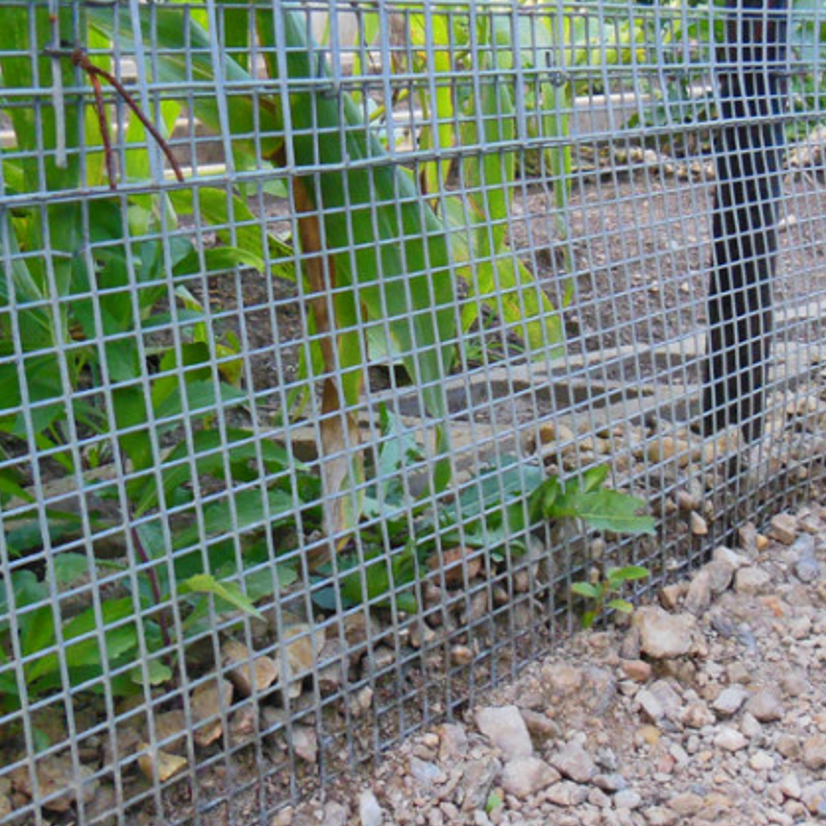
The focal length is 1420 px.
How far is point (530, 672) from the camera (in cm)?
77.9
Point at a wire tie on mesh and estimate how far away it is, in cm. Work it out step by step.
Pixel: (103, 119)
Endpoints: (70, 46), (176, 182)
Size in the image = √((176 - 70)² + (182 - 46)²) = 172 px
Actual size ≈ 6.8 cm
Distance from the camera = focal length · actual size / size in the image = 1420 · 6.8 / 172 = 56.1 cm
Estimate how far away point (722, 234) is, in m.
0.918
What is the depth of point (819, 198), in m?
0.993
